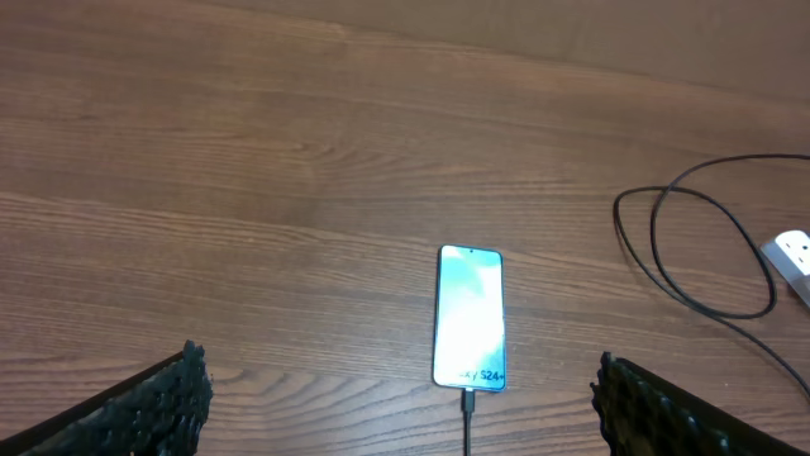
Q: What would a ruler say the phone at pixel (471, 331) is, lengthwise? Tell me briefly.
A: Lengthwise, the phone at pixel (471, 331) comes in at around 0.154 meters.
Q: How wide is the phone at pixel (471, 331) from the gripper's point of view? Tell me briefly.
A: To fit around the phone at pixel (471, 331), the fingers should spread 0.073 meters.
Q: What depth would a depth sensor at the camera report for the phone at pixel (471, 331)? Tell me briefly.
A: From where the picture was taken, the phone at pixel (471, 331) is about 0.439 meters away.
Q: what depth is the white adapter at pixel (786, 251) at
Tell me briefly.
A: In camera coordinates, the white adapter at pixel (786, 251) has a depth of 0.533 meters.
